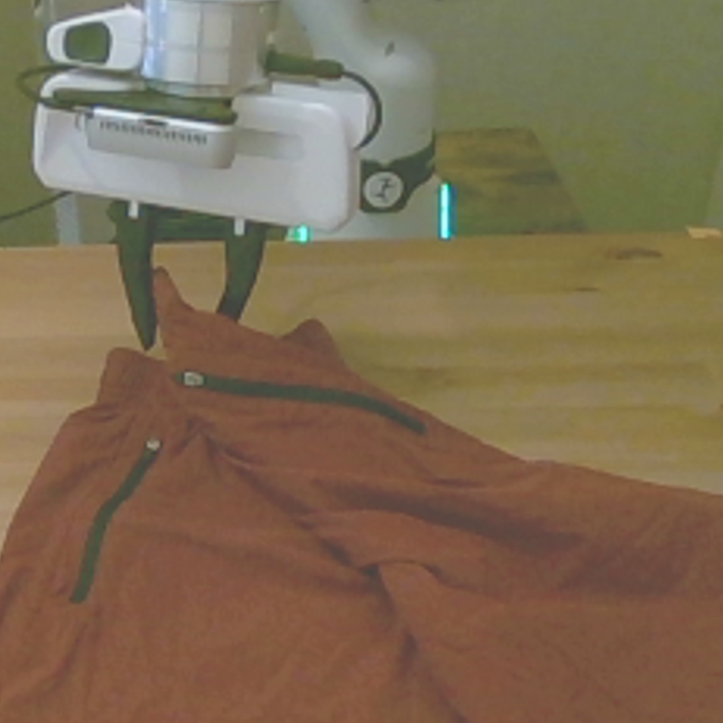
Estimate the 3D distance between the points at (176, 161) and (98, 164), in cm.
5.1
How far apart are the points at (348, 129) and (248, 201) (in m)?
0.07
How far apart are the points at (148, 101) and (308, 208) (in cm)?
11.1
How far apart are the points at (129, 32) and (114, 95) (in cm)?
4.6
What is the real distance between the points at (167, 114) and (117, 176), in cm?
5.1
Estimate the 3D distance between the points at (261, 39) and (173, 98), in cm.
6.0
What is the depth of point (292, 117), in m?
0.69
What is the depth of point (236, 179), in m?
0.71
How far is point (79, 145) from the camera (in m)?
0.74
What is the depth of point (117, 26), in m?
0.69
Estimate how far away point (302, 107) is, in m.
0.69
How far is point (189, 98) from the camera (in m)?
0.69
